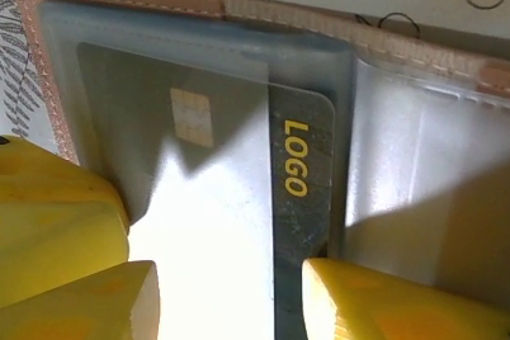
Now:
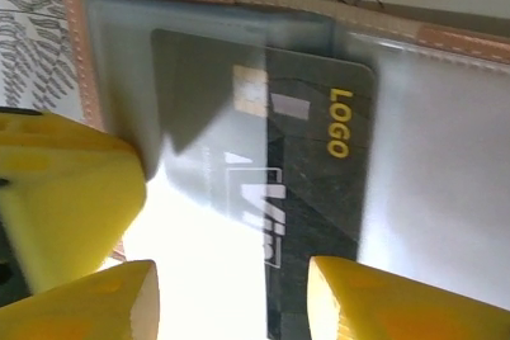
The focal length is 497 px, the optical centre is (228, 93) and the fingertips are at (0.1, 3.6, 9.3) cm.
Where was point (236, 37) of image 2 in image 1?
[231, 65]
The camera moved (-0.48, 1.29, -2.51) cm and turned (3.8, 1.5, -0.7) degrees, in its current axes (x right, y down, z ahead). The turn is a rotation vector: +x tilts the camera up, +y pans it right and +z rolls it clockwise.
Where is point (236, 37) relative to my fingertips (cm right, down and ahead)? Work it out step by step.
Match in image 1: (231, 65)
Lens distortion: small
Without the rotation = (231, 65) rotated by (-3.8, -1.5, 0.7) degrees = (218, 98)
Disparity in y = 98 - 37 = 61 px
Pixels from centre = 98 - 93 = 5 px
Depth = (focal length * move down - pixels from centre * move ahead) / disparity = (497 * 1.29 - 5 * (-2.51)) / 61 = (641.13 - (-12.55)) / 61 = 653.68 / 61 = 10.7 cm
Right of the camera = (x - centre x) * depth / focal length = (236 - 228) * 10.7 / 497 = 0.2 cm
Down from the camera = (y - centre y) * depth / focal length = (37 - 93) * 10.7 / 497 = -1.2 cm
Offset = (right, down, depth) - fingertips = (0.2, -1.2, 10.7) - (0.1, 3.6, 9.3) = (0.1, -4.8, 1.4) cm
Between the fingers? no
